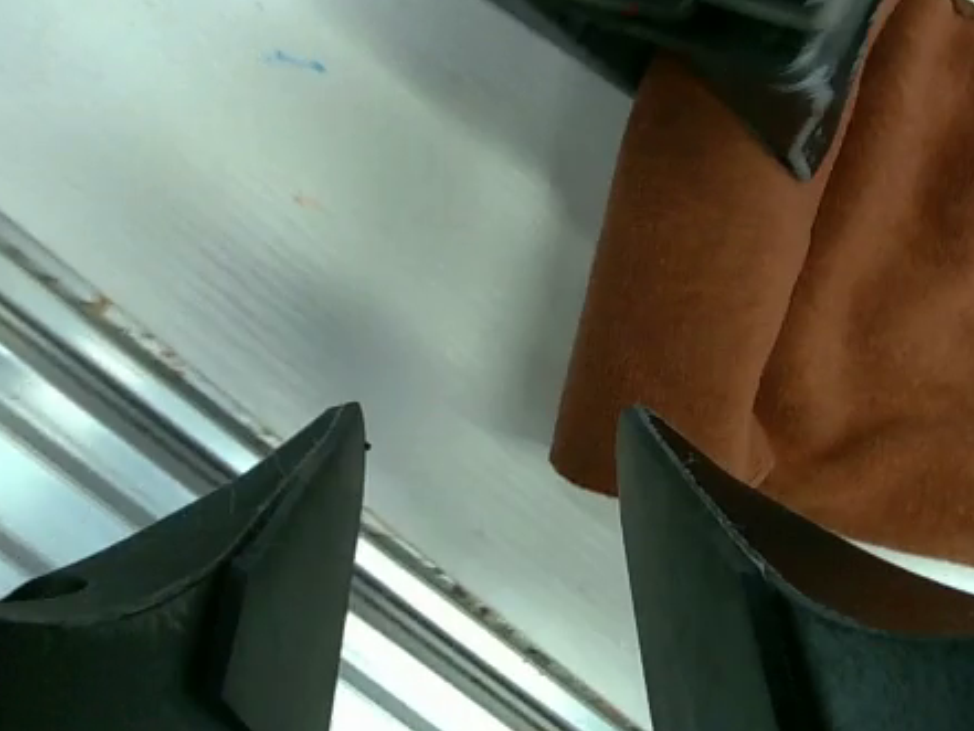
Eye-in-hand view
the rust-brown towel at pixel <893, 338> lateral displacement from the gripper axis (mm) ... right 109
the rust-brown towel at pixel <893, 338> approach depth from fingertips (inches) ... 2.6
